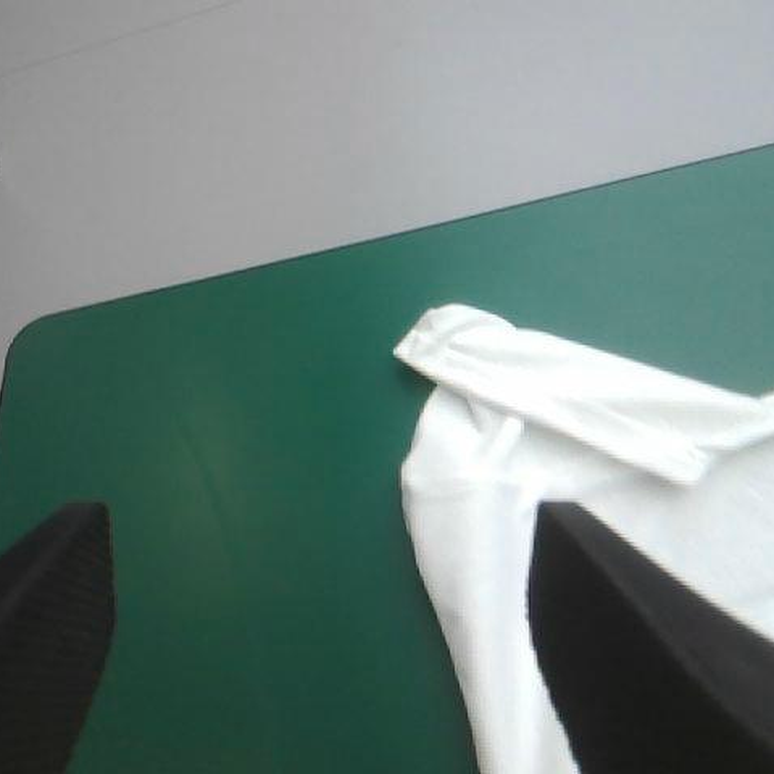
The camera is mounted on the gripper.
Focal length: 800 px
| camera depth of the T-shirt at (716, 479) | 16.4 inches |
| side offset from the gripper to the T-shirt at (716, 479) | 8.1 inches right |
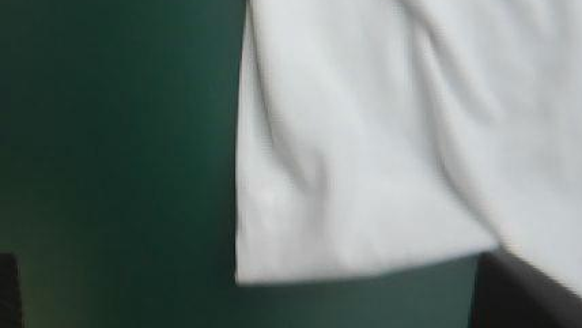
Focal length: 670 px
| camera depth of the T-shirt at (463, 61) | 13.4 inches |
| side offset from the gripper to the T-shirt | 4.3 inches right |
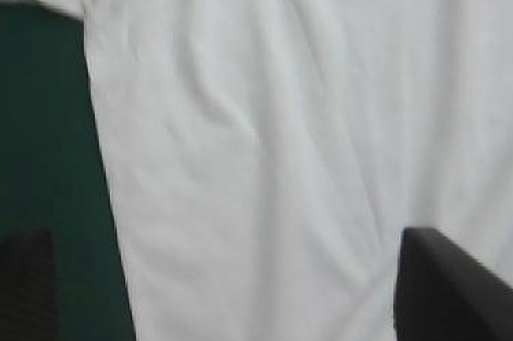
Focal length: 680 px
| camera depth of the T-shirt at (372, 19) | 14.6 inches |
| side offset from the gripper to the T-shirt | 3.2 inches right |
